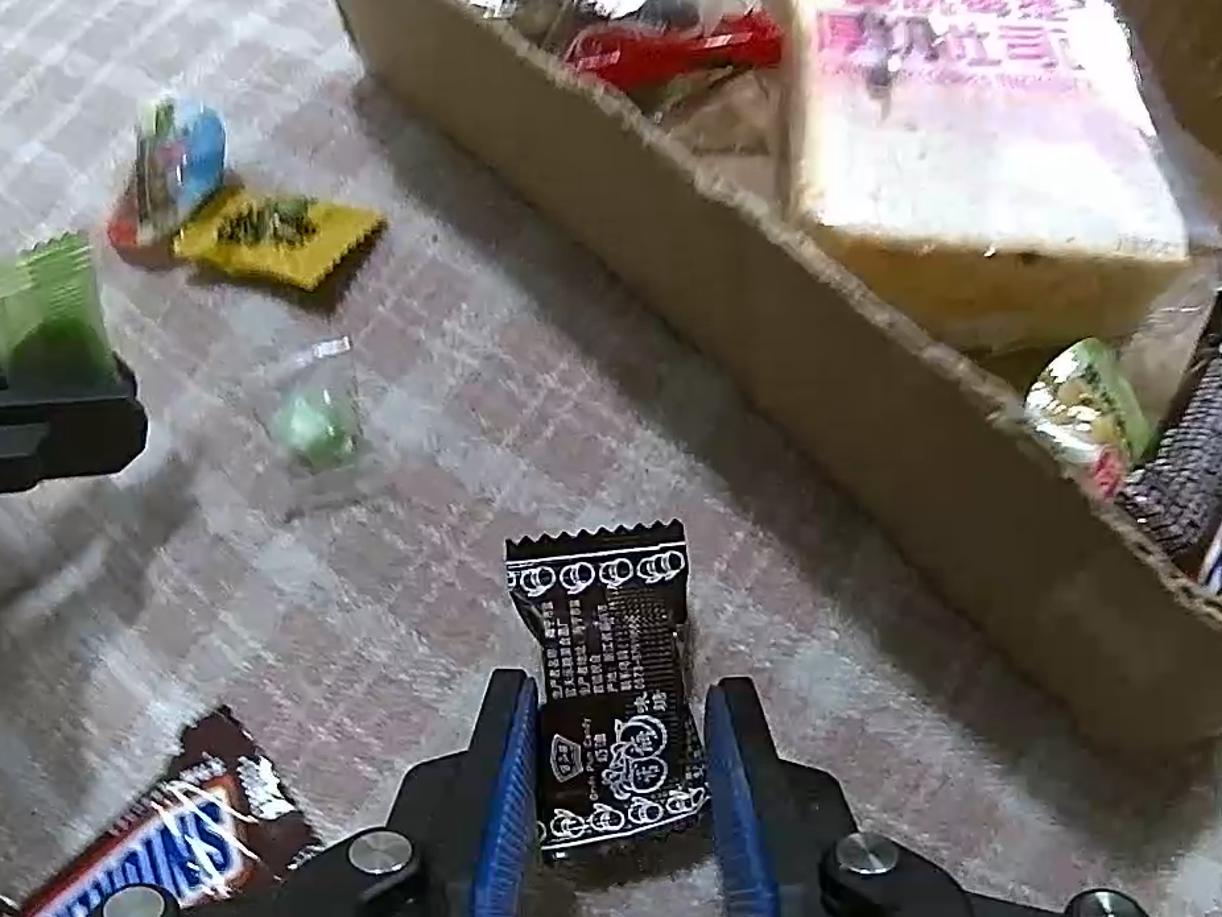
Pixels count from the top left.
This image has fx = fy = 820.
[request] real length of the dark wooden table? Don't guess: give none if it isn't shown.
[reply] none
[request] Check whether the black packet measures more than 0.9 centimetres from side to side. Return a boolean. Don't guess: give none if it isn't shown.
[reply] true
